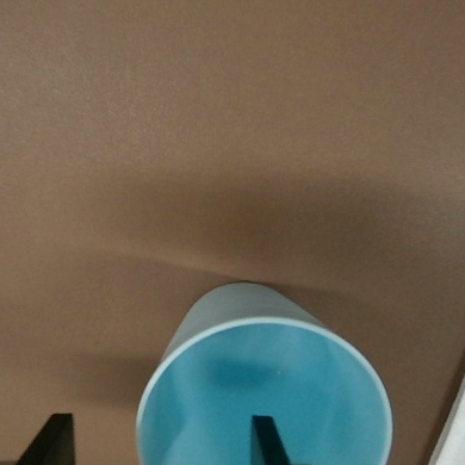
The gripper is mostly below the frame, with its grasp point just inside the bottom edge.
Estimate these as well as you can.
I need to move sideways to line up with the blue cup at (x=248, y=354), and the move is 3.8 centimeters right.
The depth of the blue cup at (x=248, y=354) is 22.0 centimeters.
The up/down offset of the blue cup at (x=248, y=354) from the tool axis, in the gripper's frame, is 2.1 centimeters up.
